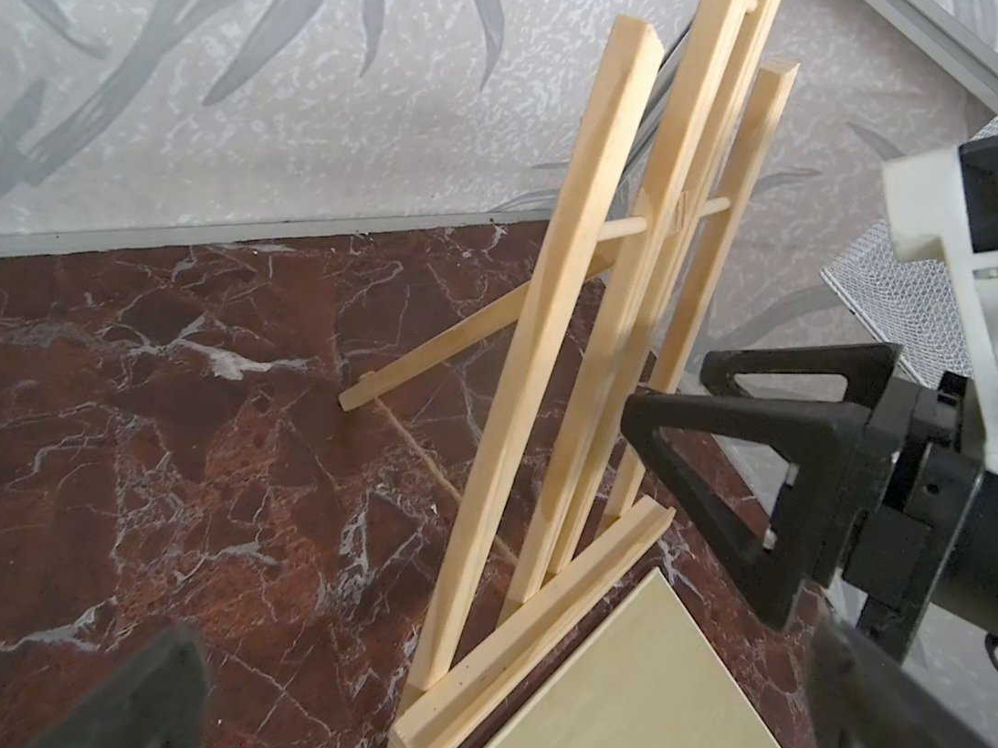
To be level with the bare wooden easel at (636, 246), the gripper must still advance 16.5cm.
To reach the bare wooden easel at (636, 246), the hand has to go right.
